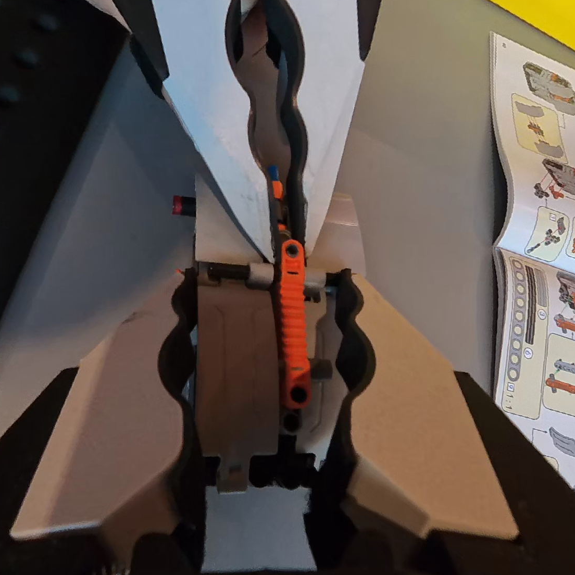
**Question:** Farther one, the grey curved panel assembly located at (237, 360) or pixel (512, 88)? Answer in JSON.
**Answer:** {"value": "pixel (512, 88)"}

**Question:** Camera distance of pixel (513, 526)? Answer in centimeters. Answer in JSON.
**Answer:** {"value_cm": 6.2}

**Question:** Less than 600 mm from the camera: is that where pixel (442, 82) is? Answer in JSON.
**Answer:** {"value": true}

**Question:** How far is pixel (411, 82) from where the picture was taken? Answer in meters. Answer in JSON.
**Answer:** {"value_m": 0.287}

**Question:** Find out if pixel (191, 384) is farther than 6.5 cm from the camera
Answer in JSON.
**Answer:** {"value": true}

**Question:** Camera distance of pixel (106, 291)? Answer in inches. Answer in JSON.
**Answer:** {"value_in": 7.1}

